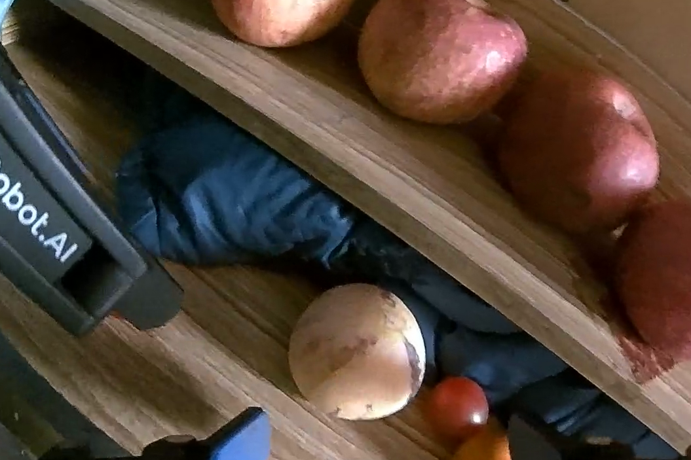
> If the cherry tomato seen at (455, 411) were shoved to the right across the picture, would it head toward the middle or the edge?
the edge
> Should I tell someone to clear more table space for the larger tan fruit seen at (357, 346) than for the cherry tomato seen at (455, 411)?
yes
